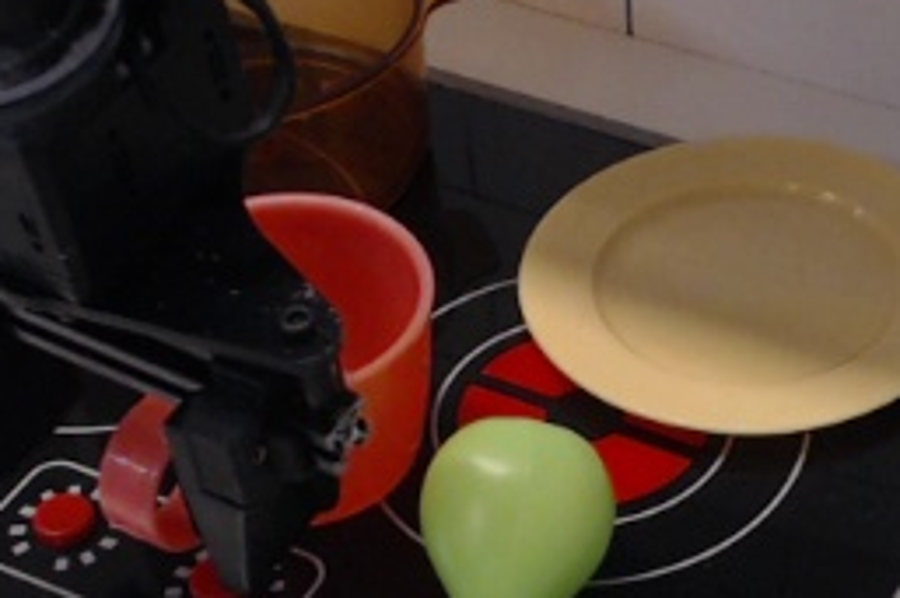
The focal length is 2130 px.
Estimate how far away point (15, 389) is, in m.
0.380
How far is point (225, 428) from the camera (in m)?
0.328
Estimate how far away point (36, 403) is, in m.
0.387
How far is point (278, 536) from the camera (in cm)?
34.9
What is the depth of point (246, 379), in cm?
32.9
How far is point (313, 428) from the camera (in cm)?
33.2
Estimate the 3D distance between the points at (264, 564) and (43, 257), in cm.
6.7
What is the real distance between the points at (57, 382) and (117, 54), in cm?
11.2
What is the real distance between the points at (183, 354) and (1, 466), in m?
0.064
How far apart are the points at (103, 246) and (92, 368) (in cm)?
3.9
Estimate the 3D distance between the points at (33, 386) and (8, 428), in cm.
0.9
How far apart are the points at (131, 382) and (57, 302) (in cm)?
2.6
